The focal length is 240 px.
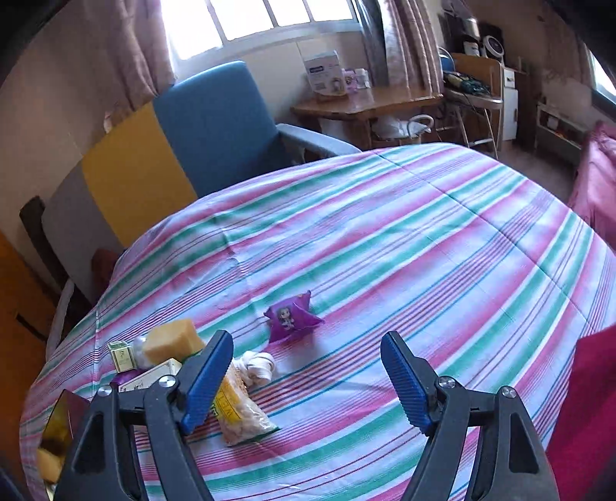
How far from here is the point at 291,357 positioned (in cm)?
22.6

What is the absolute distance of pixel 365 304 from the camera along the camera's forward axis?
0.242 metres

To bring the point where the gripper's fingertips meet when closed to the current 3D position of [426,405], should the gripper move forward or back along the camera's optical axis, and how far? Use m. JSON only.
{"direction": "back", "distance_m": 0.065}

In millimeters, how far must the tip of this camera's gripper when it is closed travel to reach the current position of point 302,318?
87

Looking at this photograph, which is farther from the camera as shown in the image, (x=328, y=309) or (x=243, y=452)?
(x=328, y=309)

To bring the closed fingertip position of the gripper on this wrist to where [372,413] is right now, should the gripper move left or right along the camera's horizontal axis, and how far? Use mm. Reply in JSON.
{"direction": "right", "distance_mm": 55}

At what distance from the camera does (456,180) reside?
0.330 m

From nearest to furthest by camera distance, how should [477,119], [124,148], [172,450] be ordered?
[172,450] → [124,148] → [477,119]

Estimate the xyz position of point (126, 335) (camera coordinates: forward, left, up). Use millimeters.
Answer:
(302, 304, -112)

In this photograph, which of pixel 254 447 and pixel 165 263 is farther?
pixel 165 263

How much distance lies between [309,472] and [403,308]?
0.181 m

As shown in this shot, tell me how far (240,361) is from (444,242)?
270 mm

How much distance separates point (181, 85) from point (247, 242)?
76.3 cm

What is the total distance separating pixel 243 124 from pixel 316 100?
15.28 inches

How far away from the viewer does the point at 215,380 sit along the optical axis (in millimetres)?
92

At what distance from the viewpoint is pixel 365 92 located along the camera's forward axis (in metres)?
0.868

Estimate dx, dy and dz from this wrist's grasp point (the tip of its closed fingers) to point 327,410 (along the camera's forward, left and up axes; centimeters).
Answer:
(5.3, -1.7, -8.8)

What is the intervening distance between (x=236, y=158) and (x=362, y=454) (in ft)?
2.895

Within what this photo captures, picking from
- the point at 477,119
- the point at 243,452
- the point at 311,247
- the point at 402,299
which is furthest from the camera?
the point at 477,119

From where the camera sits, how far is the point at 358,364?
0.203 meters

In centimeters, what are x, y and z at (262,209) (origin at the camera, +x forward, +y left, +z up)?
(38.5, 7.4, 10.1)

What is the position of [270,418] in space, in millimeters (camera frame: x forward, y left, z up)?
(188, 33, -140)

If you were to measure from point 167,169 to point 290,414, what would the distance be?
33.43 inches

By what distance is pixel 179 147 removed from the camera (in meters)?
0.669

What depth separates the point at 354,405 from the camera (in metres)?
0.178

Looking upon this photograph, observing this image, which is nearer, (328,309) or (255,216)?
(328,309)

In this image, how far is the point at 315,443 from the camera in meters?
0.163
